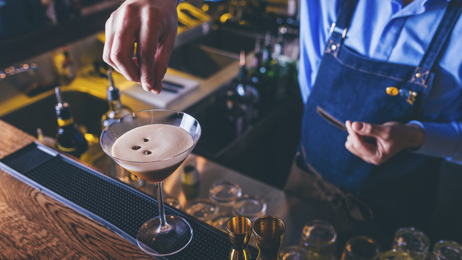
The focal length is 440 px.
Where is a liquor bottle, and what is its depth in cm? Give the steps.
Pixel: (242, 100)
Opposite edges: (240, 133), (244, 52)
Apparent size = √((244 - 240)² + (133 - 52)²) = 81 px
True size ≈ 23.9 cm
Depth = focal length · true size / apparent size = 440 · 23.9 / 81 = 129.8 cm
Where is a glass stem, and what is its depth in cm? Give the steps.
Pixel: (161, 210)
Opposite edges: (158, 183), (164, 232)
Apparent size = √((164 - 158)² + (232 - 183)²) = 49 px
True size ≈ 6.4 cm
Depth = focal length · true size / apparent size = 440 · 6.4 / 49 = 57.5 cm
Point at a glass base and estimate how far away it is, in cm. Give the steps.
Pixel: (165, 237)
Opposite edges: (137, 241), (192, 231)
Apparent size = √((192 - 137)² + (241 - 231)²) = 56 px
True size ≈ 7.1 cm
Depth = focal length · true size / apparent size = 440 · 7.1 / 56 = 55.8 cm
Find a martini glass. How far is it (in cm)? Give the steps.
Pixel: (156, 173)
Opposite edges: (146, 110), (167, 254)
Apparent size = √((167 - 146)² + (254 - 110)²) = 146 px
True size ≈ 18.6 cm
Depth = focal length · true size / apparent size = 440 · 18.6 / 146 = 56.1 cm
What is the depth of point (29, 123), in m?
1.196
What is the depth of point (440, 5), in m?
0.740
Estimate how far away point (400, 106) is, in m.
0.811
